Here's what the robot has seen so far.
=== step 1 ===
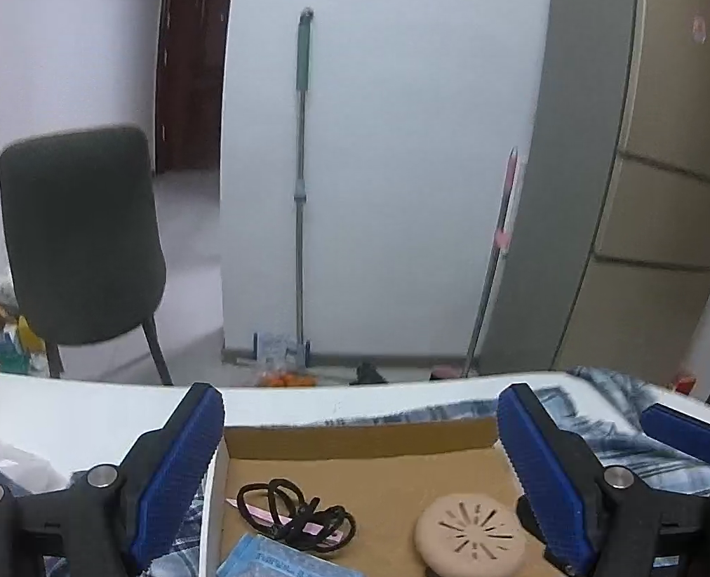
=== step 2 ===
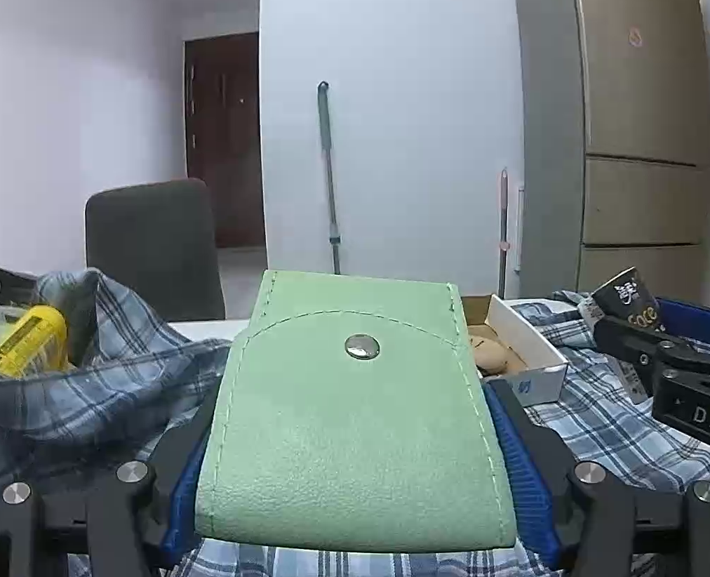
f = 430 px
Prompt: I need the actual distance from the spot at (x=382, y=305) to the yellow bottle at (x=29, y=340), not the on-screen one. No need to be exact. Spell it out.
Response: Twenty-eight centimetres

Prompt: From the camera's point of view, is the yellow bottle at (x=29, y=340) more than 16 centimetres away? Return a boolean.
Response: True

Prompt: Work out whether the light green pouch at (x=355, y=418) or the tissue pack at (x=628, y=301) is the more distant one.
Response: The tissue pack

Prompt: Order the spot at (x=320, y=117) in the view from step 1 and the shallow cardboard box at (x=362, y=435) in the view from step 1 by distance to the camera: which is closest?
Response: The shallow cardboard box at (x=362, y=435) in the view from step 1

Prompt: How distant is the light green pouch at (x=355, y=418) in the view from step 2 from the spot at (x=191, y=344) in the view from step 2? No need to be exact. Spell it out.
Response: Thirty-three centimetres

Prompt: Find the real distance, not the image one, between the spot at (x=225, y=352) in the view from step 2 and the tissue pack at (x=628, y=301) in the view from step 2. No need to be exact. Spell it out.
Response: Thirty-three centimetres

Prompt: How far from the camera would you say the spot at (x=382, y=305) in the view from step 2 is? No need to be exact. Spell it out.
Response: Fourteen centimetres

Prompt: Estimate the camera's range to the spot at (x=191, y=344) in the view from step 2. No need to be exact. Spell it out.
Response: Thirty-nine centimetres

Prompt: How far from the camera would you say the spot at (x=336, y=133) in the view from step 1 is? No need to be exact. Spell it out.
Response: One hundred twenty-one centimetres

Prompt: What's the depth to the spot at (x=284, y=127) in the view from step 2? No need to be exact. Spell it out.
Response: One hundred forty-three centimetres

